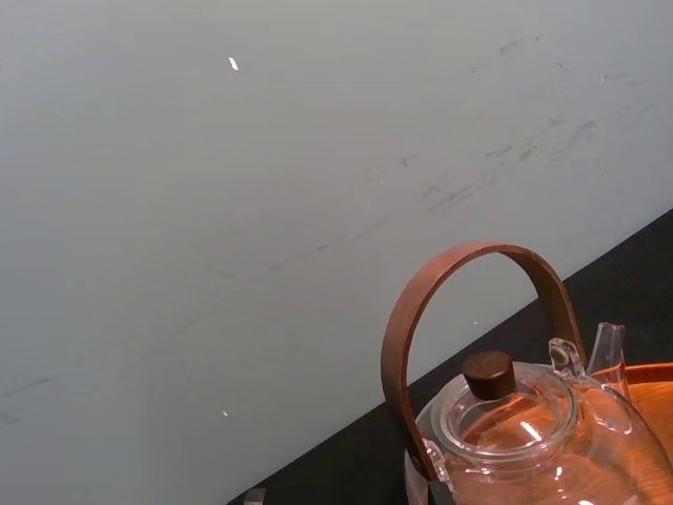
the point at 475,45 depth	0.422 metres
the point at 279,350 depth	0.427 metres
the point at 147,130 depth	0.359 metres
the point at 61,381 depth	0.381 metres
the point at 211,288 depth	0.397 metres
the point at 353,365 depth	0.452 metres
